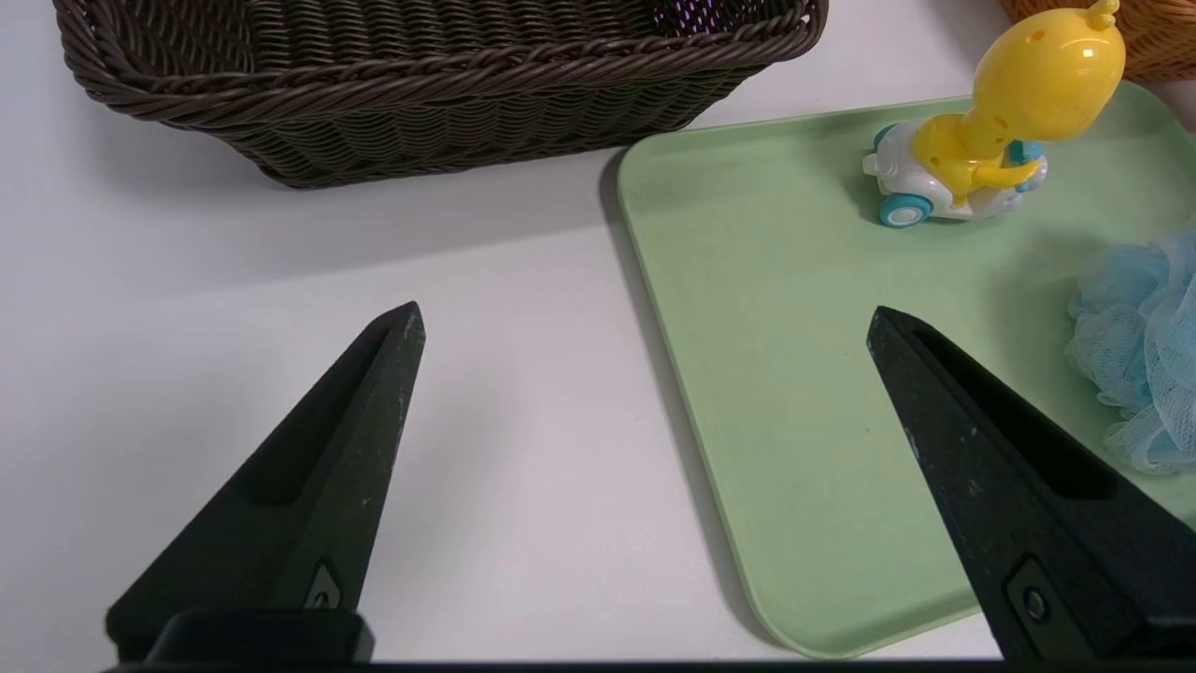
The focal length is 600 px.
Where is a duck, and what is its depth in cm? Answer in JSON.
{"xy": [990, 140], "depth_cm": 28.9}
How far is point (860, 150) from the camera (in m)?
0.364
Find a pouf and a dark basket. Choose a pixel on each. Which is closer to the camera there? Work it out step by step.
Pouf: pixel (1140, 347), depth ≈ 28.4 cm
Dark basket: pixel (421, 94), depth ≈ 22.5 cm
Compare the depths: 22.5 < 28.4
Answer: dark basket
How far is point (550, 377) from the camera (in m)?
0.289
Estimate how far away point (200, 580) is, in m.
0.064
